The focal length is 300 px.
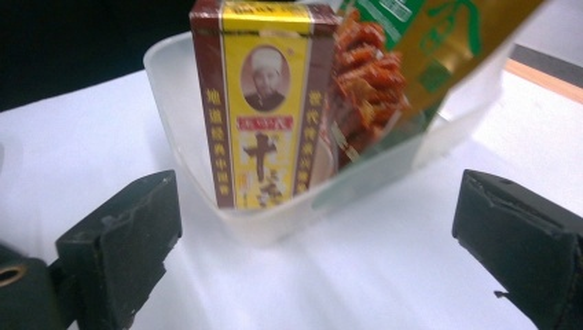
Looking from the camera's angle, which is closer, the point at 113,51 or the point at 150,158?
the point at 150,158

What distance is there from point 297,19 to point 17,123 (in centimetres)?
35.9

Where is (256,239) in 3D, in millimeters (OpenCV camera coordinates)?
(-22, 48, 192)

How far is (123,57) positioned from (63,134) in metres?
0.920

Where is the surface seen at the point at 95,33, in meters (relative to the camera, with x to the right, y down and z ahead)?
(-0.639, -0.428, 0.969)

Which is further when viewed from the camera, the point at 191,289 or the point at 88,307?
the point at 191,289

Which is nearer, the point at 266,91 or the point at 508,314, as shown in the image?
the point at 266,91

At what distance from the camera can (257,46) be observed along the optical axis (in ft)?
0.402

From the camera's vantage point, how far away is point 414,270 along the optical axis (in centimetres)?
18.5

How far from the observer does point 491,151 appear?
243 mm

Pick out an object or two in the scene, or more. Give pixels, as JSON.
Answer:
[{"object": "clear plastic container", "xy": [202, 145]}]

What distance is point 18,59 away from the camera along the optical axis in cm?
89.3

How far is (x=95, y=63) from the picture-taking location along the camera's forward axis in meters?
1.024

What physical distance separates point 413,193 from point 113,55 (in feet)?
3.817

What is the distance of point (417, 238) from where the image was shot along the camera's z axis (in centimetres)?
19.9

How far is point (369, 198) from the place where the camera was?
0.222 m

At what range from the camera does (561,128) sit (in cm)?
25.4

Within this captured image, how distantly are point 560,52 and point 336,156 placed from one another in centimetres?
168.6
